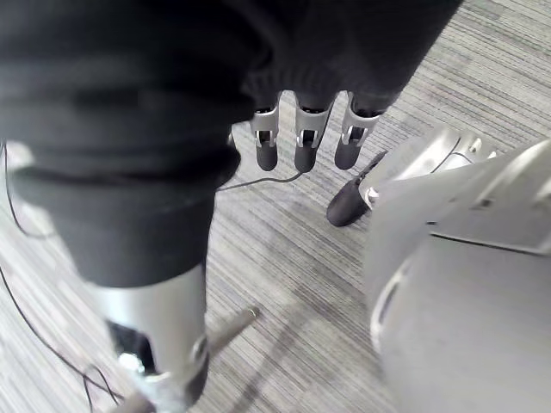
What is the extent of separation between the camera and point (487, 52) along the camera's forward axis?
50.7 centimetres

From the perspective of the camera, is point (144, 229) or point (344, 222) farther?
point (344, 222)

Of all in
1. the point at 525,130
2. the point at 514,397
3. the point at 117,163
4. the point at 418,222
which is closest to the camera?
the point at 117,163

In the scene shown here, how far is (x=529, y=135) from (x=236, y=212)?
1.995 ft

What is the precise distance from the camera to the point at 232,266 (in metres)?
0.648

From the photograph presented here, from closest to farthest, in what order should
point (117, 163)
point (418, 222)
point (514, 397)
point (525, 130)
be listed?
1. point (117, 163)
2. point (514, 397)
3. point (418, 222)
4. point (525, 130)

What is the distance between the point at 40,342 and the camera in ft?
2.759

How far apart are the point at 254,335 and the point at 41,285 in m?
0.731

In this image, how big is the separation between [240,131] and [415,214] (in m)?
0.528

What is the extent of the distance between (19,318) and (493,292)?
1.242 m

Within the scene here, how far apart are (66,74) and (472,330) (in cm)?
18.1

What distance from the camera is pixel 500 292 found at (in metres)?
0.122

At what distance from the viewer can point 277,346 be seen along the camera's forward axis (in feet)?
1.999

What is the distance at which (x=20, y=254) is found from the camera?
34.37 inches

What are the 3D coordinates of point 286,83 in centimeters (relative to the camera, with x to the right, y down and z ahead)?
(0.5, -4.1, 8.0)

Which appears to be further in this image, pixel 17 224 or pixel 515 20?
pixel 17 224

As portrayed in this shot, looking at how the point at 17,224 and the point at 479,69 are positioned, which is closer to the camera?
the point at 479,69

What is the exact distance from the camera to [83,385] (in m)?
0.786

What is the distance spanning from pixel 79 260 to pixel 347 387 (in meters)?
0.633

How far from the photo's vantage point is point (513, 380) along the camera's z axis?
4.20 inches

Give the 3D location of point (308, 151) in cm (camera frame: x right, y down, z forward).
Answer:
(3.0, -4.9, 19.4)

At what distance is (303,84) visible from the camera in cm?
8.1

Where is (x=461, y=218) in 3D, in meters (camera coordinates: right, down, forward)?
(0.118, 0.001, 0.161)
